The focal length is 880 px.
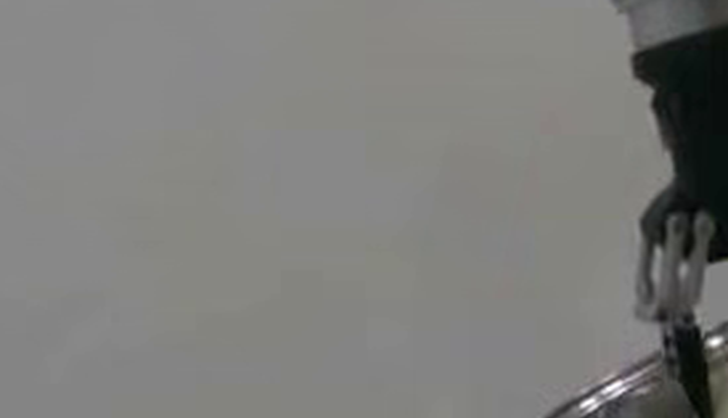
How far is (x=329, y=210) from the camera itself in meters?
0.69

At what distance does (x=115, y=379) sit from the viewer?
652mm

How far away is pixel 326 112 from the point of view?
705mm

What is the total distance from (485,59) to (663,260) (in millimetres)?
336

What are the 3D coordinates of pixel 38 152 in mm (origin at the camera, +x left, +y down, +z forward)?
(248, -42, 670)

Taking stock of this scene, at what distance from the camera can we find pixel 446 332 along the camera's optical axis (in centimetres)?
68.6

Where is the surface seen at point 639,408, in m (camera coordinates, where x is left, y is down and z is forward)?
(-0.152, 0.111, 0.474)

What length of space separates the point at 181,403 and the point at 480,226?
0.27 metres

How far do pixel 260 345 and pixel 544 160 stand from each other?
10.83 inches

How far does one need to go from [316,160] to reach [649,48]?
320mm

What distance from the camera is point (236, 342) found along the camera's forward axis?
2.185ft

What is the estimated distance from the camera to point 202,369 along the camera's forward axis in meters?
0.66

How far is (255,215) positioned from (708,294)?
37.7cm

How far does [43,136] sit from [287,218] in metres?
0.20

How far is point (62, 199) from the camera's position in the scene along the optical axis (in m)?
0.67

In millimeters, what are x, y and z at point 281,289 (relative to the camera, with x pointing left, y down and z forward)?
(64, 64, 677)

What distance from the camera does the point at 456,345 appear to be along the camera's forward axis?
685 millimetres

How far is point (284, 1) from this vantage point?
0.71m
